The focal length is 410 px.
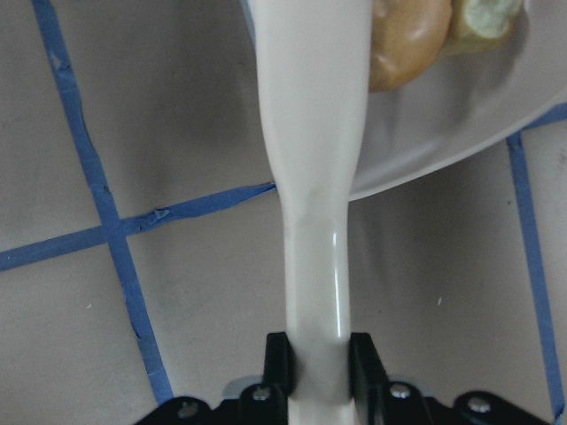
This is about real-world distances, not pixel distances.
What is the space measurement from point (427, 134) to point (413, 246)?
0.219 ft

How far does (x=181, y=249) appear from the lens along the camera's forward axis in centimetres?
23.1

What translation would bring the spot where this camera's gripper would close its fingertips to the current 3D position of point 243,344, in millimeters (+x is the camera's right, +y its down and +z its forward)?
(-37, 19, 80)

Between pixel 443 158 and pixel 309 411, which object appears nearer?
pixel 309 411

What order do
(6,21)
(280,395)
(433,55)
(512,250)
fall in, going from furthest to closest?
1. (512,250)
2. (6,21)
3. (433,55)
4. (280,395)

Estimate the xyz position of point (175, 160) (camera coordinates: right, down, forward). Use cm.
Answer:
(-6.0, -2.9, 22.5)

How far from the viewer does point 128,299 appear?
23.1cm

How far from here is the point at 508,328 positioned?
10.19 inches

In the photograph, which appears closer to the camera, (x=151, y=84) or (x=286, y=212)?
(x=286, y=212)

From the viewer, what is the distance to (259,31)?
0.143 m

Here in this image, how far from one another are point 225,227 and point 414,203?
11.2 centimetres

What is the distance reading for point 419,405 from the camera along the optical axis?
107 millimetres

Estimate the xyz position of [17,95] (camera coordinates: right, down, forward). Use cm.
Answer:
(-13.9, -6.2, 21.2)

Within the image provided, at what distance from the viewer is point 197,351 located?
238 mm

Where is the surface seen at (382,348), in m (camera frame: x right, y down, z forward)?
(0.059, 0.082, 0.251)

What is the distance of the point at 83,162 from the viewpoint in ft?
0.721

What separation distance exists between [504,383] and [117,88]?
0.957 ft

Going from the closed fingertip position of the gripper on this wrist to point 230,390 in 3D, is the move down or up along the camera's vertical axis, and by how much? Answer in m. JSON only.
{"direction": "down", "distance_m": 0.046}

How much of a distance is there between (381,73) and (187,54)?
0.103 metres

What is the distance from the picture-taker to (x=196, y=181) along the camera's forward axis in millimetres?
228

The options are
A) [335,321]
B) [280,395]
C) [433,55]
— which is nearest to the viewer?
[280,395]

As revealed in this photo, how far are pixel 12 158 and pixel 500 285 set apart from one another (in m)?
0.289

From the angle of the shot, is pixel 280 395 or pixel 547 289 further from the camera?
pixel 547 289

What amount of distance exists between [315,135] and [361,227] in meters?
0.110

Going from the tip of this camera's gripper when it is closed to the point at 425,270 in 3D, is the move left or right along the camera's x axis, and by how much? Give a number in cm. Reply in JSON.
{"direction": "right", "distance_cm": 7.2}

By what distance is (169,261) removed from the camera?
23.1 centimetres

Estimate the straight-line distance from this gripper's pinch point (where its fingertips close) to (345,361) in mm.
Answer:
16
